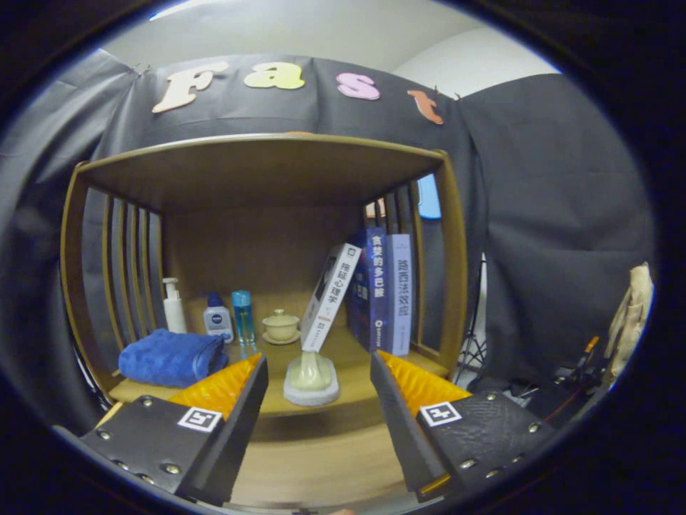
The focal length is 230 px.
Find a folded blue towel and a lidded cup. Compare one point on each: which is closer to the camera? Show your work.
Folded blue towel: pixel (171, 358), depth ≈ 27.1 cm
Lidded cup: pixel (281, 325), depth ≈ 45.7 cm
Comparison: 27.1 < 45.7
Answer: folded blue towel
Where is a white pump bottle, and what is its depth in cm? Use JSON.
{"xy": [173, 305], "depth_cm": 43.0}
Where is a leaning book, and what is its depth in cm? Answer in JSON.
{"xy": [329, 296], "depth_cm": 42.2}
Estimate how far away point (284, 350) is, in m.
0.447
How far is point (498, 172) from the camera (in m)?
0.782
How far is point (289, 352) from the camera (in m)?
0.434
